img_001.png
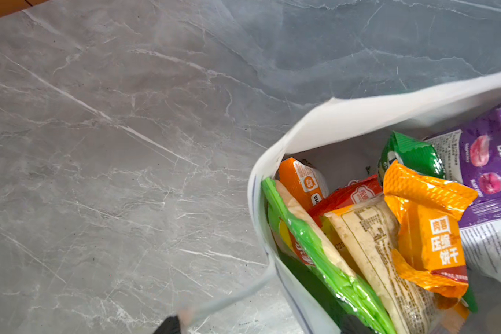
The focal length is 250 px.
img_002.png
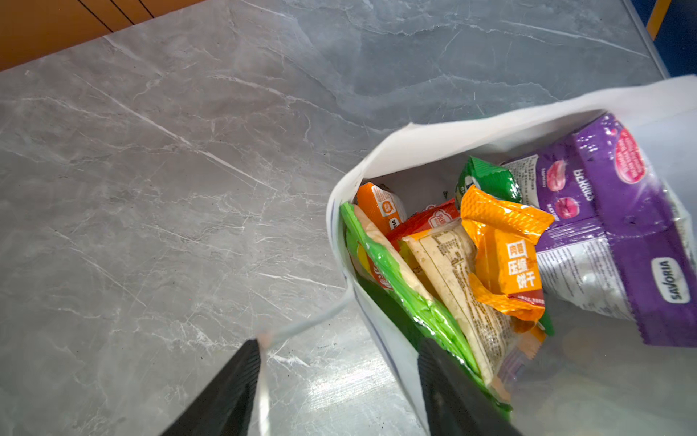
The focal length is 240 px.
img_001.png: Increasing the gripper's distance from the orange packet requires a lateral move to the left.
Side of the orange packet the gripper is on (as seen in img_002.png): left
